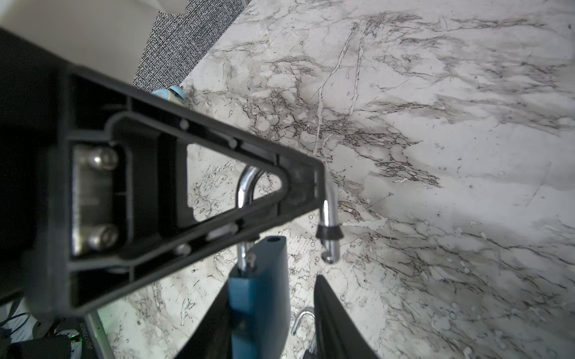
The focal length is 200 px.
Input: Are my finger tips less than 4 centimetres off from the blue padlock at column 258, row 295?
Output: Yes
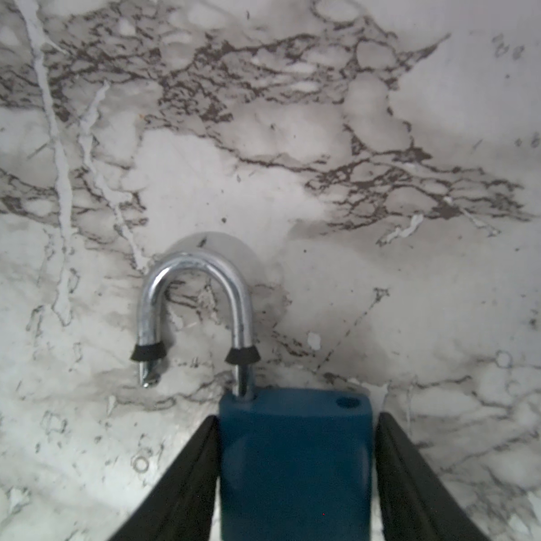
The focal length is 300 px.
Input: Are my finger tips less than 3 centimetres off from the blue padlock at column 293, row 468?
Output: Yes
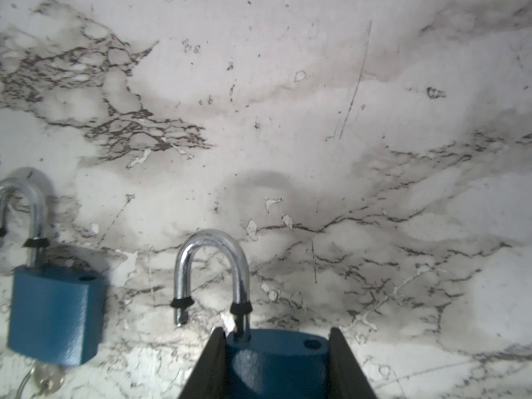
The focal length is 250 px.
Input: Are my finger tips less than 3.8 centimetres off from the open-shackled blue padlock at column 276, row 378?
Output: Yes
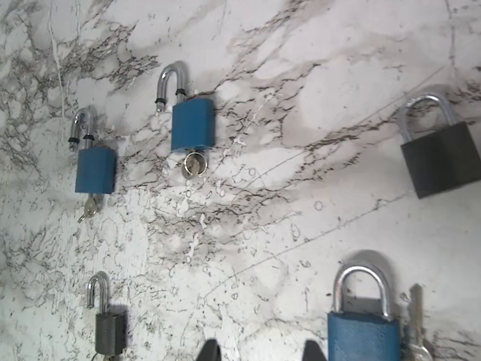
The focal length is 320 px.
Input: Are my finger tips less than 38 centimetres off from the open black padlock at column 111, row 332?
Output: Yes
